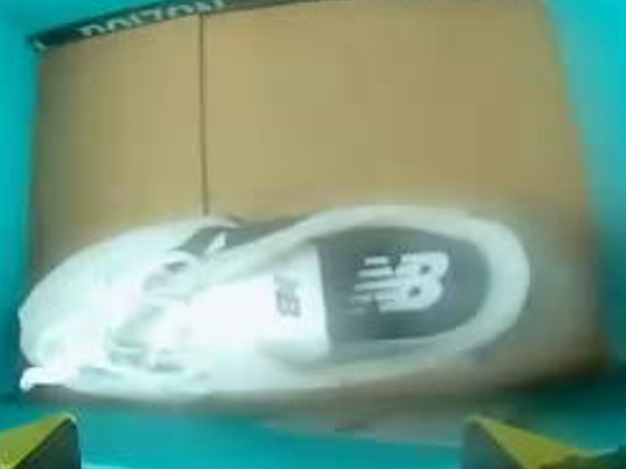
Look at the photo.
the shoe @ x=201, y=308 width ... 78 mm
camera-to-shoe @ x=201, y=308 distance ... 244 mm
